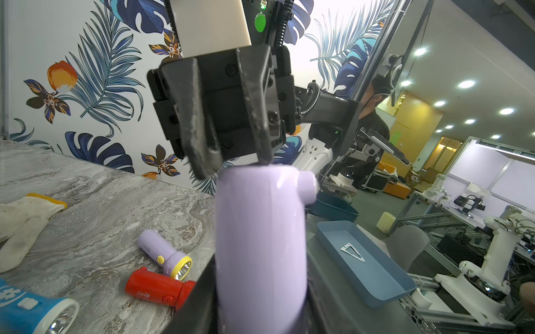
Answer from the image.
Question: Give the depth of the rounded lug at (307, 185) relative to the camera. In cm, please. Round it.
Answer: roughly 8 cm

